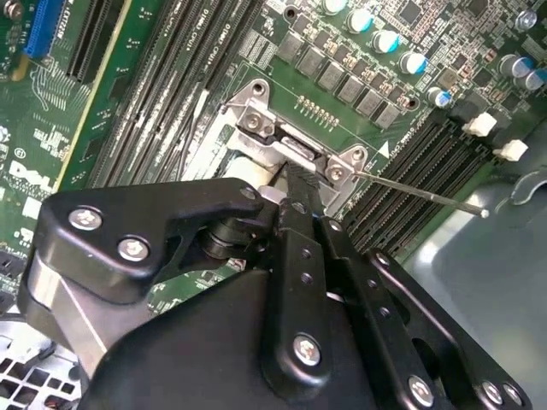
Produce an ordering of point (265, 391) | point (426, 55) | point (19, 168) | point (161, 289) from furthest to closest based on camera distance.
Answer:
1. point (161, 289)
2. point (19, 168)
3. point (426, 55)
4. point (265, 391)

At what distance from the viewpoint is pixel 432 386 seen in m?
0.070

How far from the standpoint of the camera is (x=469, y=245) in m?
0.168

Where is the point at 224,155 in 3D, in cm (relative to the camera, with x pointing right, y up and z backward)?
(-2.3, 2.2, -16.2)

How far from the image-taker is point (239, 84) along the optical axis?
0.494ft

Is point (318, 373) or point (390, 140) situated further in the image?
point (390, 140)

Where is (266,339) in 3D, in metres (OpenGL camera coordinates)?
(-0.001, -0.028, -0.068)

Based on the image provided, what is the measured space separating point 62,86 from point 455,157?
0.186 m

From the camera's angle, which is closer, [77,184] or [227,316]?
[227,316]

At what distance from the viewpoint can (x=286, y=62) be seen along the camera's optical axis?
0.480 feet

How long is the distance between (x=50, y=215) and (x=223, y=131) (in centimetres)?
10.0

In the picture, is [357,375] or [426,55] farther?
[426,55]

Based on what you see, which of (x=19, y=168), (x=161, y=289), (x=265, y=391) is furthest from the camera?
(x=161, y=289)

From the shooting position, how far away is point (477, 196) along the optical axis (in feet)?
0.572

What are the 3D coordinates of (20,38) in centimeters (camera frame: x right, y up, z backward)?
(-9.7, 6.3, -12.9)

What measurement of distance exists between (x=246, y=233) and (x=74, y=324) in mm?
59

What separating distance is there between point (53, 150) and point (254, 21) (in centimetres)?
11.5

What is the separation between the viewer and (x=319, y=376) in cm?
6.0

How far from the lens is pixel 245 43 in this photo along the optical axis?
143 mm

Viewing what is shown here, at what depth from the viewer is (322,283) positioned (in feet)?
0.285

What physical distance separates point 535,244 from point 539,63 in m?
0.079

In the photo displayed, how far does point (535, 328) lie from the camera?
0.403ft

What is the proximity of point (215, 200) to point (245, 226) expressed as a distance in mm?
15
